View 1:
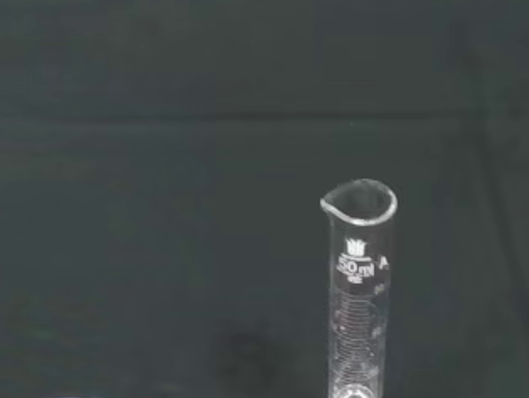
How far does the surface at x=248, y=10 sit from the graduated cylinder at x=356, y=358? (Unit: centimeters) Around 49.0 cm
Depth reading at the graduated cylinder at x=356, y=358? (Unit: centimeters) Around 47.0 cm
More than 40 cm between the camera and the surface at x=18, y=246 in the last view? Yes
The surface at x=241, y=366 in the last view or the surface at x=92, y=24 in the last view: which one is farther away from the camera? The surface at x=92, y=24 in the last view
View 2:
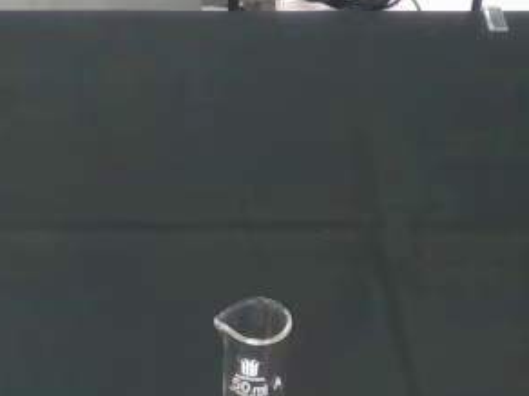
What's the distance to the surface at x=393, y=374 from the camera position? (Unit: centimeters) Around 68.9 cm
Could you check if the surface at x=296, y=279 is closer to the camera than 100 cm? Yes
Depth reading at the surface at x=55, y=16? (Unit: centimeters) Around 104.4 cm
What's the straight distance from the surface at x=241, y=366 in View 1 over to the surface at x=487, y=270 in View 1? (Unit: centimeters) Around 17.1 cm
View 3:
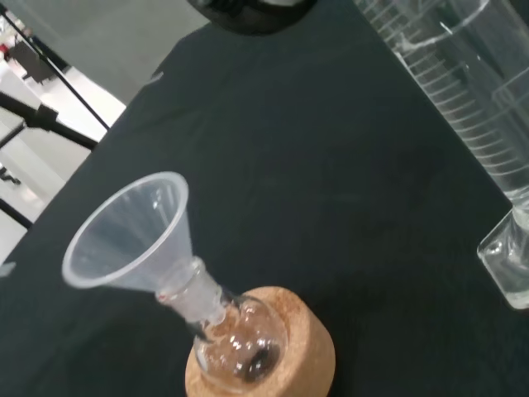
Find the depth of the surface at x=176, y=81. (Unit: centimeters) Around 78.7 cm
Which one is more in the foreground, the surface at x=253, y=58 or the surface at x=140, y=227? The surface at x=140, y=227
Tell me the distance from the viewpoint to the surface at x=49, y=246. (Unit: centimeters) Around 58.7 cm
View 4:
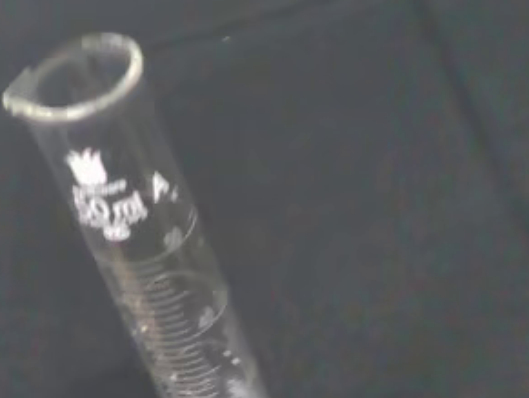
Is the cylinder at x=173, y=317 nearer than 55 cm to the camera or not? Yes
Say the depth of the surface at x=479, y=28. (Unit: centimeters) Around 53.8 cm
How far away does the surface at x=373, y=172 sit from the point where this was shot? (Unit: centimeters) Around 48.2 cm
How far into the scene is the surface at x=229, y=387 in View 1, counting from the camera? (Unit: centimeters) Around 59.6 cm
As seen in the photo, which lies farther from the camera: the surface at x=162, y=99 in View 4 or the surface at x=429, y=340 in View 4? The surface at x=162, y=99 in View 4
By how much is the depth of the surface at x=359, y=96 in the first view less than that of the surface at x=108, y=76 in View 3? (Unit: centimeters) 138.0 cm
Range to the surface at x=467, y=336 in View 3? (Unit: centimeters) Around 24.3 cm
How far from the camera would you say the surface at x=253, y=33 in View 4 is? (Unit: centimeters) Around 58.1 cm
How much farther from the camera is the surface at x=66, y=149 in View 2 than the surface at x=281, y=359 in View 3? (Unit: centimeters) 62.0 cm
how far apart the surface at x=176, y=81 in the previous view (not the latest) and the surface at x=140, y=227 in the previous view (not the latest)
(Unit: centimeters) Around 58.4 cm
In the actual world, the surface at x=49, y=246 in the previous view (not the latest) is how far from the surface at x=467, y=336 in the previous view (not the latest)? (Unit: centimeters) Around 48.7 cm
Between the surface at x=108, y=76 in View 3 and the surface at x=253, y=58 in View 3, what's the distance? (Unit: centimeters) Around 167.4 cm
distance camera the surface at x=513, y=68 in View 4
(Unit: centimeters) Around 51.0 cm
